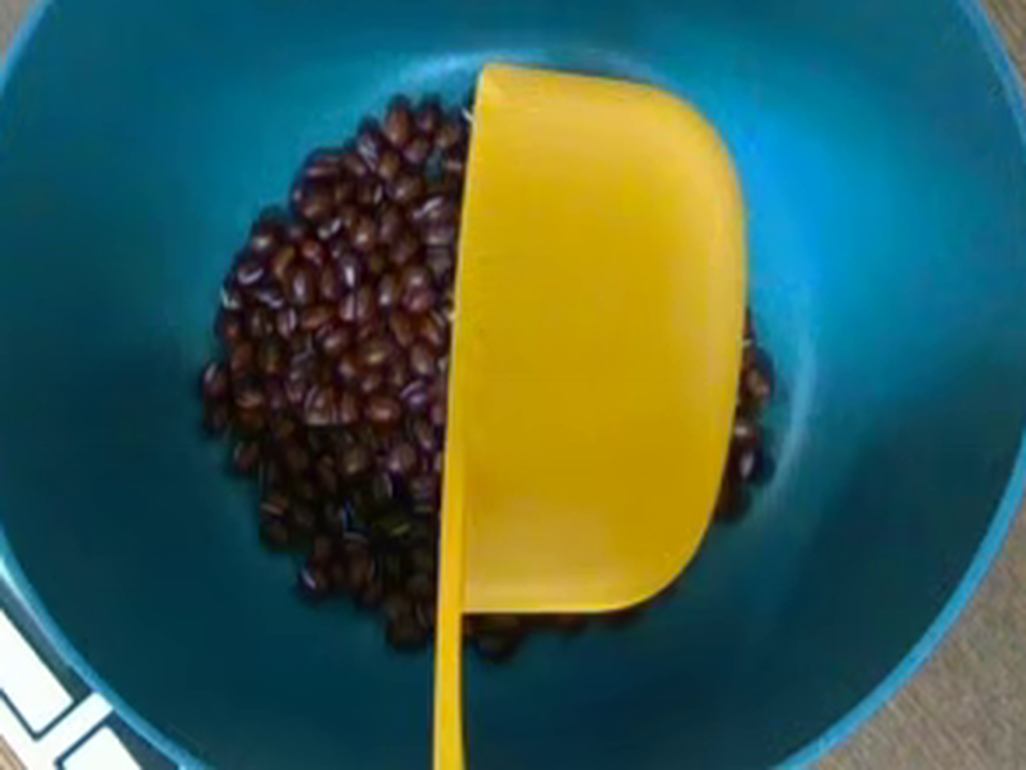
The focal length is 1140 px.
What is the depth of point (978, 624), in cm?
26.4
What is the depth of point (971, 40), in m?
0.165
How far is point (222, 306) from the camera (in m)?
0.232
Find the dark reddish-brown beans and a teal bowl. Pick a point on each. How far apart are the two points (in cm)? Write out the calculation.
Dark reddish-brown beans: pixel (316, 372), depth: about 23.1 cm
Teal bowl: pixel (926, 215), depth: about 18.8 cm
Gap in the image plane: about 10.9 cm
Depth gap = 23.1 - 18.8 = 4.3 cm
Straight-line distance = sqrt(gap in the image plane^2 + depth gap^2) = sqrt(10.9^2 + 4.3^2) = 11.7 cm
